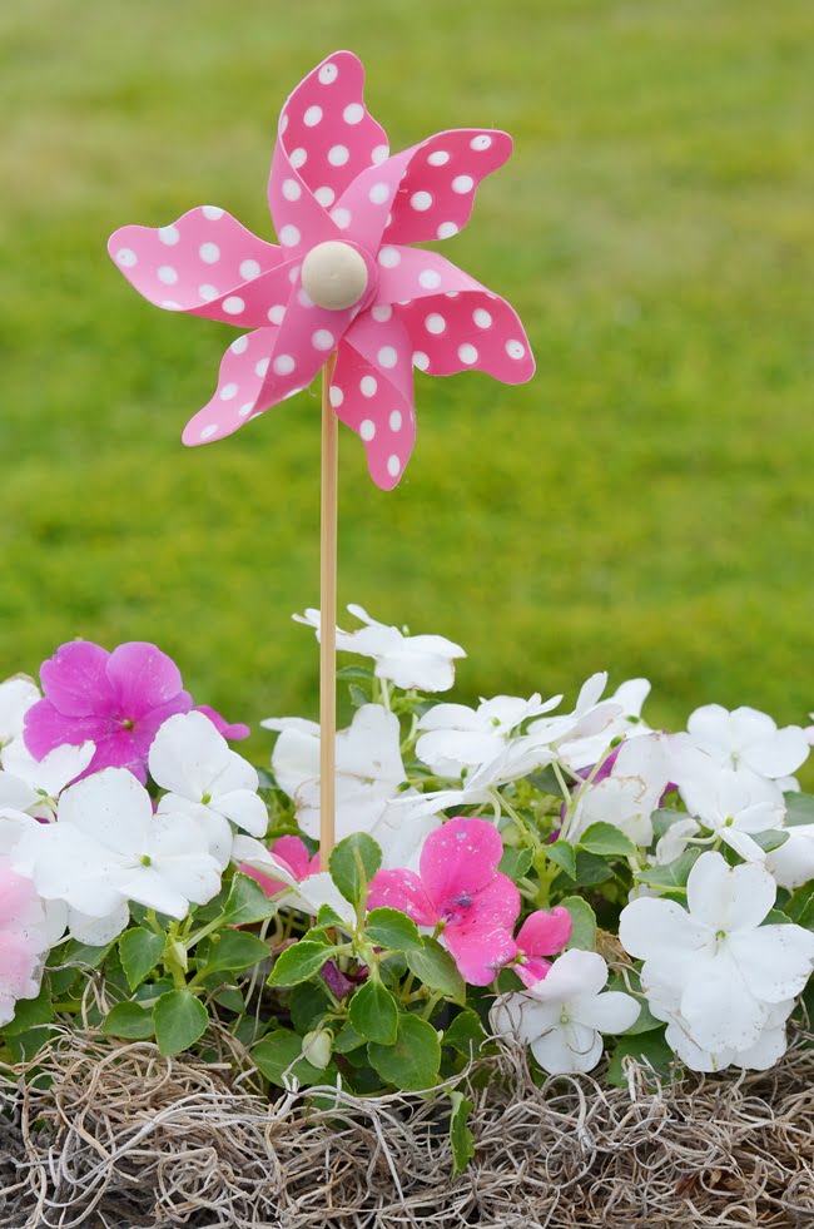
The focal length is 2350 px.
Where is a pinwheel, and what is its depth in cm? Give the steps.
Position in the image: (341, 283)
Endpoints: (328, 803), (360, 64)
Span in pixels = √((360 − 328)² + (803 − 64)²) = 740 px
Actual span ≈ 19.8 cm
Depth = focal length × actual span / span in pixels = 2350 × 19.8 / 740 = 62.9 cm
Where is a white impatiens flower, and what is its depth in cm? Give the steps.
Position in the image: (119, 853)
Endpoints: (24, 836), (219, 871)
Span in pixels = √((219 − 24)² + (871 − 836)²) = 198 px
Actual span ≈ 5.1 cm
Depth = focal length × actual span / span in pixels = 2350 × 5.1 / 198 = 60.5 cm
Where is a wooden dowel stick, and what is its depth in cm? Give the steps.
Position in the image: (327, 624)
Endpoints: (327, 868), (334, 353)
Span in pixels = √((334 − 327)² + (868 − 353)²) = 515 px
Actual span ≈ 14.0 cm
Depth = focal length × actual span / span in pixels = 2350 × 14.0 / 515 = 63.9 cm
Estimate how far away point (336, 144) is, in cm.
63.4
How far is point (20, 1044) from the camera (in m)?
0.622
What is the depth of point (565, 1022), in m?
0.613
